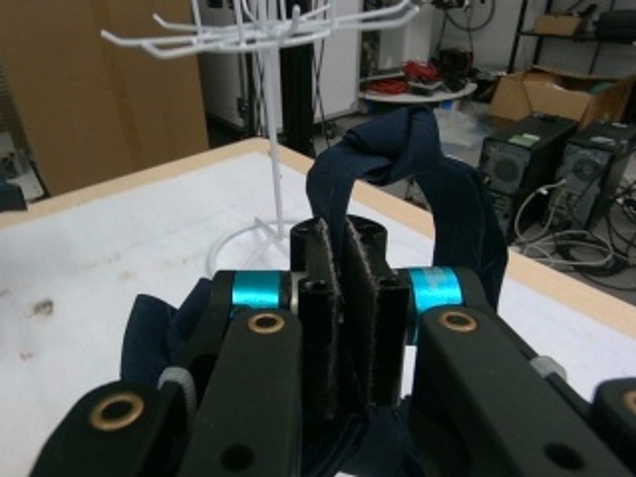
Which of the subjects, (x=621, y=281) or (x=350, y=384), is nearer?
(x=350, y=384)

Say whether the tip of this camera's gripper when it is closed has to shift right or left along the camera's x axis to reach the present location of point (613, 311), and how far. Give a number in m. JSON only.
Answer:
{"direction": "right", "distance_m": 0.244}

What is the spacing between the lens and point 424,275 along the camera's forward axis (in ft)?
0.293

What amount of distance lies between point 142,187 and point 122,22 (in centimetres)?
148.4

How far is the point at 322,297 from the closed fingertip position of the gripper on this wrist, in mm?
32

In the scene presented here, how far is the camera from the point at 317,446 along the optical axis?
0.092 m

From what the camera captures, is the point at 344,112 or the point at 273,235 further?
the point at 344,112

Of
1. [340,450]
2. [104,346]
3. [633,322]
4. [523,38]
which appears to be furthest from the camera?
[523,38]

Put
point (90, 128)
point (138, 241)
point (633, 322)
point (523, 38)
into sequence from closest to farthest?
point (633, 322) < point (138, 241) < point (90, 128) < point (523, 38)

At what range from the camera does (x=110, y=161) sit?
1.890 m

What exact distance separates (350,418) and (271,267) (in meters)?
0.320

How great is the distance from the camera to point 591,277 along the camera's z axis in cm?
146.1

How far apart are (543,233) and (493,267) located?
1.704m

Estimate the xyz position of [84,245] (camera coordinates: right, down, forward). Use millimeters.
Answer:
(-247, 7, 441)

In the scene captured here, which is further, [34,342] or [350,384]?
[34,342]

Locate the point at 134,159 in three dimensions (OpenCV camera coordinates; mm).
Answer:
(-852, -364, 1943)

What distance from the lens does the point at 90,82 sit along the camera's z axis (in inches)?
66.86

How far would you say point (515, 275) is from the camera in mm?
413

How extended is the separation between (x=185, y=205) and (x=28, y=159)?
2020mm

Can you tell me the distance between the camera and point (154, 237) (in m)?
0.455

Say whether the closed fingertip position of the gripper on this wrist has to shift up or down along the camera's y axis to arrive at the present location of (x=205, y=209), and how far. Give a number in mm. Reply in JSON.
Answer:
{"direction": "up", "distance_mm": 41}

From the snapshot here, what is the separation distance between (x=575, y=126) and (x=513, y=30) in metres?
1.787

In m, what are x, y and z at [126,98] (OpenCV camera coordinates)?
(-0.827, -0.605, 1.804)

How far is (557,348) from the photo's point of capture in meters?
0.322

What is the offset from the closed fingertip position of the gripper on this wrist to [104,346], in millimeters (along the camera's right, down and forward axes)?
(-166, 77, 209)

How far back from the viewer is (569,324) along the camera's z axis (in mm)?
341

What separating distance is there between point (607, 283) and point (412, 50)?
85.12 inches
